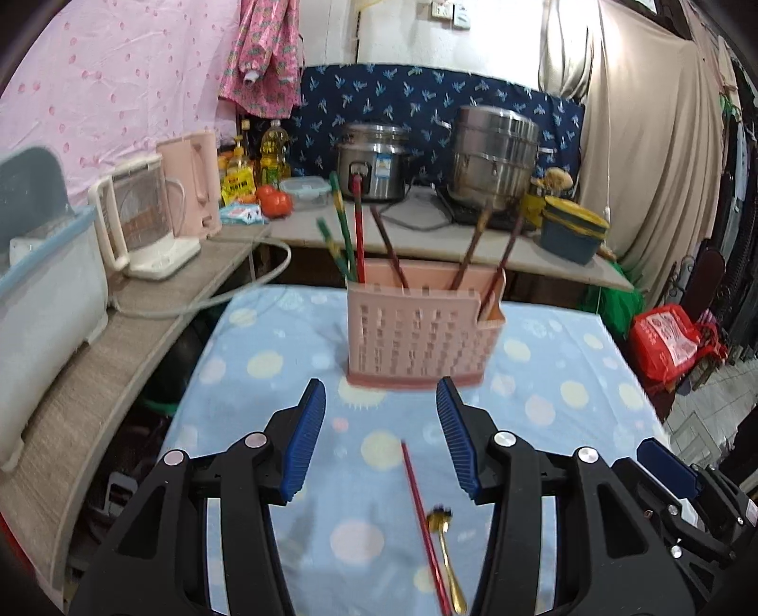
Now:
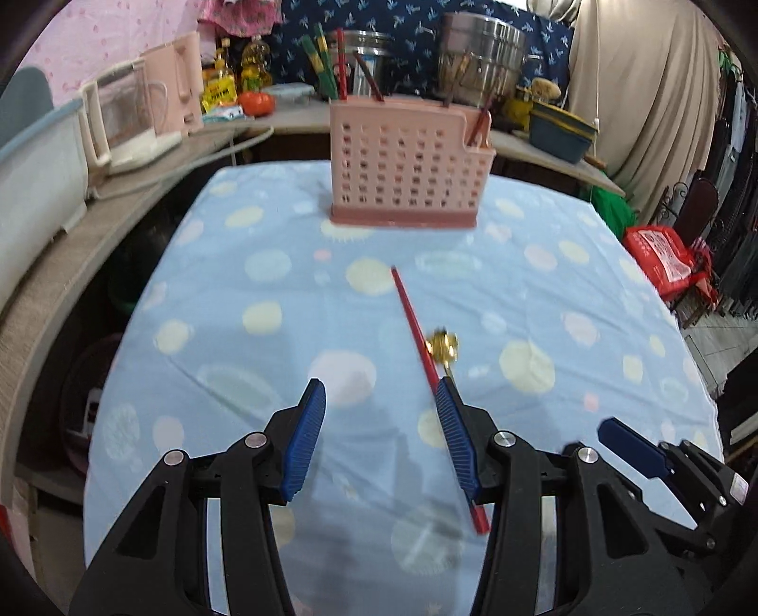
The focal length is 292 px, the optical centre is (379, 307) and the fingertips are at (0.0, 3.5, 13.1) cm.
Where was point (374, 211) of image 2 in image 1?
[388, 378]
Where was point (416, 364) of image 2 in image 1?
[417, 533]
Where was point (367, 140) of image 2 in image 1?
[384, 322]
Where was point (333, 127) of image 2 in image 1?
[351, 305]
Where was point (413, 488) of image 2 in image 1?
out of view
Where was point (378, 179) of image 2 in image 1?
[393, 354]
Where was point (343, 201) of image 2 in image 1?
[359, 369]
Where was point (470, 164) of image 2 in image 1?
[480, 337]
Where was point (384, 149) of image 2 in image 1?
[399, 330]
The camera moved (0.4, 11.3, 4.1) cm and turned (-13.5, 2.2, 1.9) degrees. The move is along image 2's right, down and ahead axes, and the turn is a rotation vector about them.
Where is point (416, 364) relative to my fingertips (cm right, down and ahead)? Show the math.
In image 1: (417, 533)
Lens distortion: too large to triangulate
Depth by eye: about 21.8 cm
Right of the camera = (x - centre x) * depth / focal length = (416 - 379) * 21.8 / 292 = 2.8 cm
Down from the camera = (y - centre y) * depth / focal length = (364 - 307) * 21.8 / 292 = 4.3 cm
From the fingertips = (right, down, depth) - fingertips = (2.8, 4.3, 21.8) - (0.0, 3.5, 13.1) = (2.8, 0.8, 8.7) cm
Between the fingers? no
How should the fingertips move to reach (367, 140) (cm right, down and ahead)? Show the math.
In image 1: (384, 322)
Lens distortion: too large to triangulate
Depth by eye: about 26.3 cm
Right of the camera: about -1.2 cm
Down from the camera: about -17.1 cm
From the fingertips = (right, down, depth) - fingertips = (-1.2, -17.1, 26.3) - (0.0, 3.5, 13.1) = (-1.2, -20.6, 13.2) cm
Between the fingers? no
